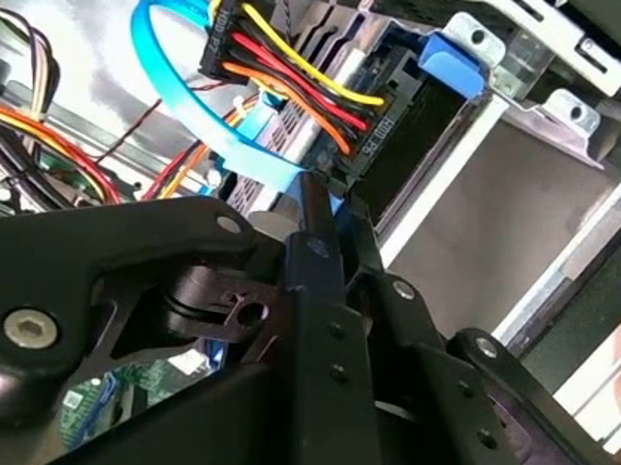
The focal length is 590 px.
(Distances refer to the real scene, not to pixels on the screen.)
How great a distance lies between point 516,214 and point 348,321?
15.1 centimetres

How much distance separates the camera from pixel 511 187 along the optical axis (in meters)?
0.239

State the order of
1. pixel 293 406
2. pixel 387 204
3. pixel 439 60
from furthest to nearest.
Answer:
pixel 387 204 > pixel 439 60 > pixel 293 406

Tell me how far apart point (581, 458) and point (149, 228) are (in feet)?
0.264

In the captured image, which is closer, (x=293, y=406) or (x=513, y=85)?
(x=293, y=406)

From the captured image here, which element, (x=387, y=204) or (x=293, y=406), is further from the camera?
(x=387, y=204)

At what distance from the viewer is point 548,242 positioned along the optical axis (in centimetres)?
19.7

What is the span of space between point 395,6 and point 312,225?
9.2cm

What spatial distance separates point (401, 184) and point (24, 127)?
5.16 inches

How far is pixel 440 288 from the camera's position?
0.841 feet

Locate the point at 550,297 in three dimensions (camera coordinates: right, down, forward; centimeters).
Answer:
(6.9, 1.9, 17.3)

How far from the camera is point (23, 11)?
27.2cm

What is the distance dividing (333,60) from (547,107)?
6.4 cm

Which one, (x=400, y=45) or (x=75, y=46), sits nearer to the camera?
(x=400, y=45)

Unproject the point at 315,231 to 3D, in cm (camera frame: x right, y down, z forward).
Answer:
(0.1, 0.0, 12.3)

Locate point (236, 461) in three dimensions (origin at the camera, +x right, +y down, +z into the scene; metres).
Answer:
(-0.009, 0.028, 0.071)

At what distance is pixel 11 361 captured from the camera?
63 millimetres

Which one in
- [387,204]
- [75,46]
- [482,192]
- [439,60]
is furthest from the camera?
[75,46]

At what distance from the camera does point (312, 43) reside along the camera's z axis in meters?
0.227

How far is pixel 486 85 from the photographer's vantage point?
0.521 feet

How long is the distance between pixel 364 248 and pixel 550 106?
0.228 ft

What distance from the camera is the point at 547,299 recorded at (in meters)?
0.173

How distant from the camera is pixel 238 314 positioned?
10.9cm
